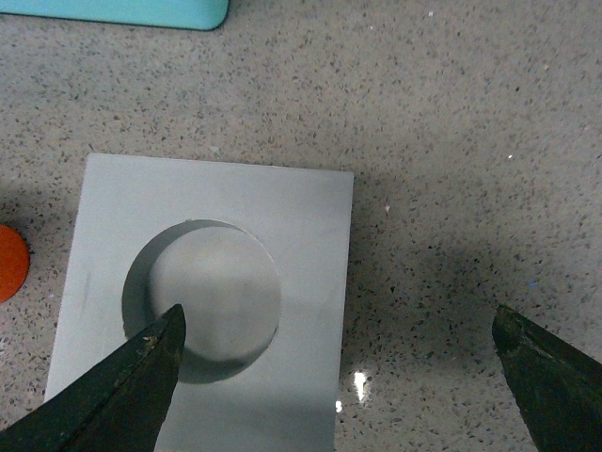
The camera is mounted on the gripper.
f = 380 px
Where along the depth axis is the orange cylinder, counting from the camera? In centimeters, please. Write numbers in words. Nineteen centimetres
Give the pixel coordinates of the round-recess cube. x=301, y=236
